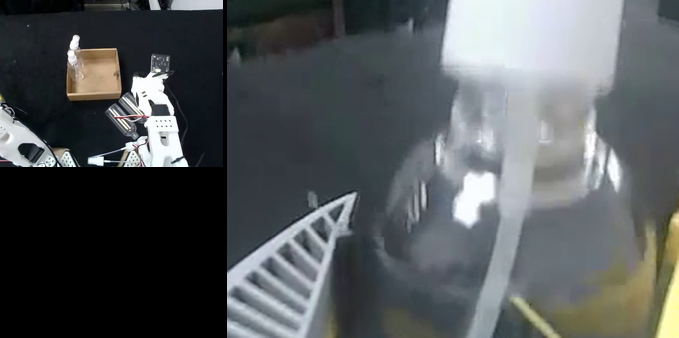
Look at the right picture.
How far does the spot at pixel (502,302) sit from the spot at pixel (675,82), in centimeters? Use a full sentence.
Going straight from the spot at pixel (675,82) to the spot at pixel (502,302) covers 32.5 cm.

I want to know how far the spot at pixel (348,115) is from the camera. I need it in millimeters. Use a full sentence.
From the viewpoint of this photo, the spot at pixel (348,115) is 329 mm away.

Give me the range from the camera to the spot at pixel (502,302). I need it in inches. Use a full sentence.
From the lens, the spot at pixel (502,302) is about 3.8 in away.

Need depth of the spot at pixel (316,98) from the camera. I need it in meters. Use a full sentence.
Along the camera's viewing axis, the spot at pixel (316,98) is 0.342 m out.

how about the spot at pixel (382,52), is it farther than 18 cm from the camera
yes

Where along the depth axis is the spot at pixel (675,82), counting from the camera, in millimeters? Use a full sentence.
The camera is separated from the spot at pixel (675,82) by 392 mm.

